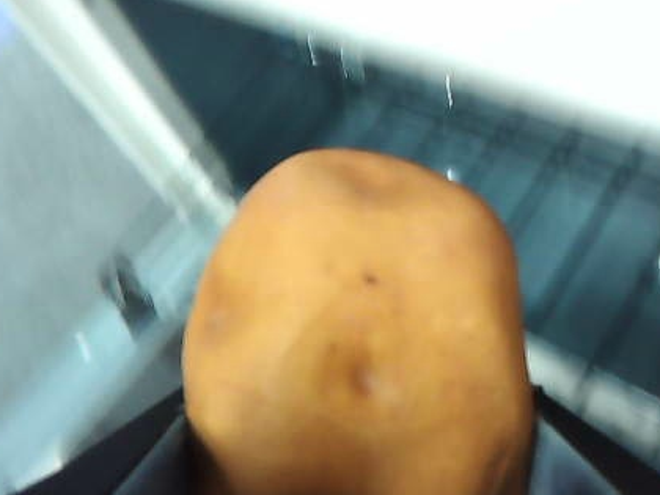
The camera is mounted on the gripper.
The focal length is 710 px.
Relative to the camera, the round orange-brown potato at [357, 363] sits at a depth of ten centimetres.
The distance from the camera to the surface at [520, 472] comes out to eleven centimetres.
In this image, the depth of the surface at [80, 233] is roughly forty-four centimetres.
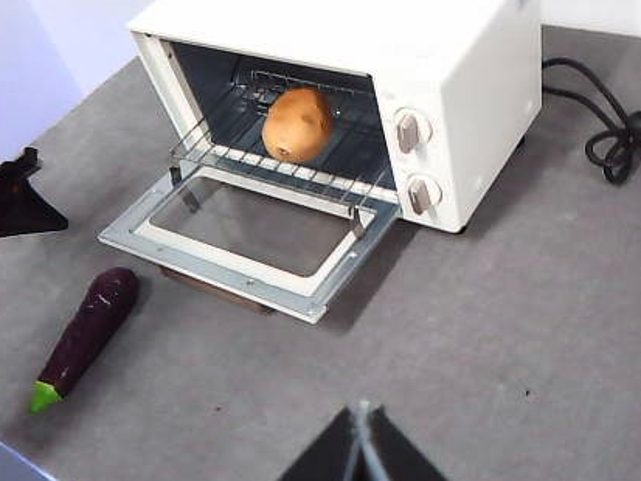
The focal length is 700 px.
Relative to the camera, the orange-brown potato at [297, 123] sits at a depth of sixty-eight centimetres.
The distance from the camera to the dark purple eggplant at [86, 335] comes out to seventy centimetres.
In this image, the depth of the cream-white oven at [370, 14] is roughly sixty-four centimetres.
